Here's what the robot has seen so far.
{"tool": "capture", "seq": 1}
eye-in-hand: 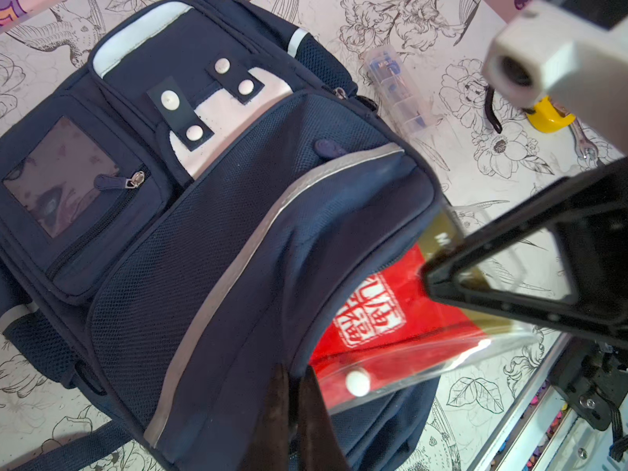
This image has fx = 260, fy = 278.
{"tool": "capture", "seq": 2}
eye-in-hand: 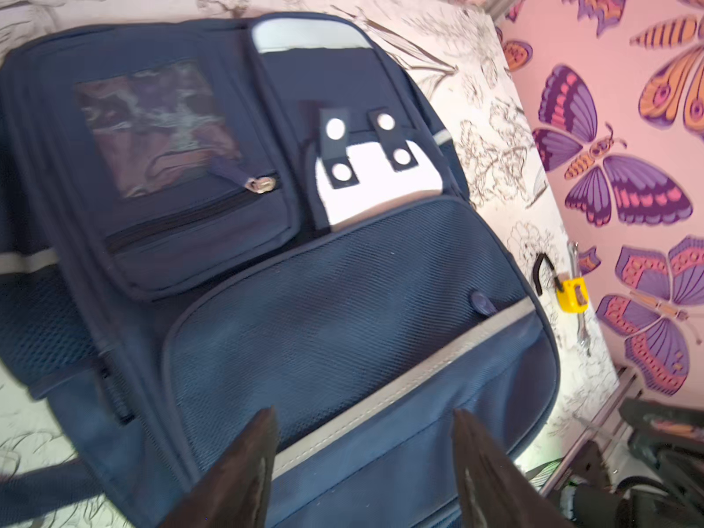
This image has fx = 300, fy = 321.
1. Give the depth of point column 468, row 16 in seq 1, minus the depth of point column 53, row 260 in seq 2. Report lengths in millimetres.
233 millimetres
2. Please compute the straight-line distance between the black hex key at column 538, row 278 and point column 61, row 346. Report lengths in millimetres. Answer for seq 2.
545 millimetres
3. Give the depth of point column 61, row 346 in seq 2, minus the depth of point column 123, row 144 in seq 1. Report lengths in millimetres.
-35 millimetres
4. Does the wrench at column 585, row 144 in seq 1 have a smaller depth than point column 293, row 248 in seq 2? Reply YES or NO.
NO
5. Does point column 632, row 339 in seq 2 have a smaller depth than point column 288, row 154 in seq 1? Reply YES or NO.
NO
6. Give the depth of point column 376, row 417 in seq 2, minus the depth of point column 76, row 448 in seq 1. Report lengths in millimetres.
-40 millimetres
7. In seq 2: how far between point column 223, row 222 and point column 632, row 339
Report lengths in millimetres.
729 millimetres
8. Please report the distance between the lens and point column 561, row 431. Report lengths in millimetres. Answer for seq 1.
323 millimetres
